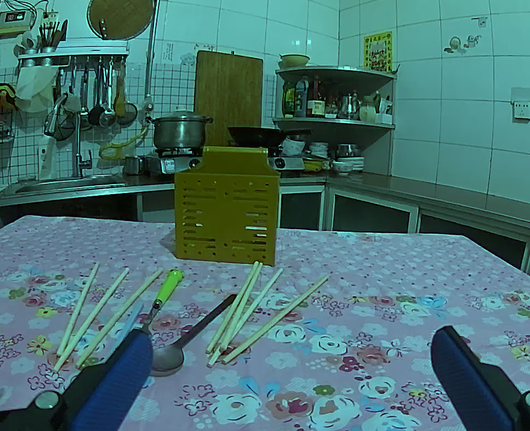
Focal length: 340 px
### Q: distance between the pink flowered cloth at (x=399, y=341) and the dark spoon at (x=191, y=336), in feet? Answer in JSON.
{"answer_ft": 0.7}

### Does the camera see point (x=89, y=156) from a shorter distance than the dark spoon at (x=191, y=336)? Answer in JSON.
{"answer": false}

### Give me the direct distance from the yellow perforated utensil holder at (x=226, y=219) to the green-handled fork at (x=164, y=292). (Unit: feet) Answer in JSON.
{"answer_ft": 0.5}

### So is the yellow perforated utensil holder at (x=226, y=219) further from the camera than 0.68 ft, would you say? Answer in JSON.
{"answer": true}

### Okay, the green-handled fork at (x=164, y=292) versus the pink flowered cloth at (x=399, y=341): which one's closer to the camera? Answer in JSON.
{"answer": "pink flowered cloth"}

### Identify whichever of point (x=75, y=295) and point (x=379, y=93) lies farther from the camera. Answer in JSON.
{"answer": "point (x=379, y=93)"}

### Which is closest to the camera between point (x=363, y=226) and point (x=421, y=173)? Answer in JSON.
{"answer": "point (x=363, y=226)"}

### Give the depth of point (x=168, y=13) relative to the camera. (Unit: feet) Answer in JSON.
{"answer_ft": 5.3}

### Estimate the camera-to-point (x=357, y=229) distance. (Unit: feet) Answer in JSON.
{"answer_ft": 5.1}

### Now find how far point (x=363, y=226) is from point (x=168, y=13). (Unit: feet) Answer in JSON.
{"answer_ft": 5.2}

